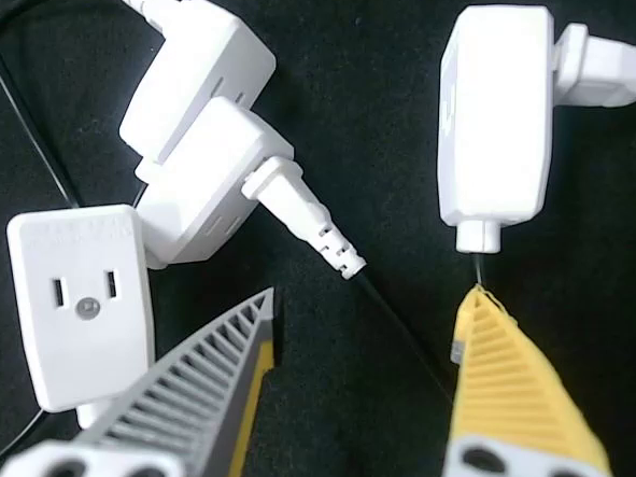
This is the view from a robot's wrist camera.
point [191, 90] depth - 13.7 centimetres.
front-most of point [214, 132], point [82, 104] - Point [214, 132].
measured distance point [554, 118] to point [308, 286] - 8.3 centimetres.
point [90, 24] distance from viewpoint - 18.8 centimetres.
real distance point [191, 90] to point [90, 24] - 8.4 centimetres.
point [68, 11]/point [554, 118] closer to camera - Point [554, 118].
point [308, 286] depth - 14.9 centimetres.
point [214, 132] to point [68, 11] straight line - 11.3 centimetres.
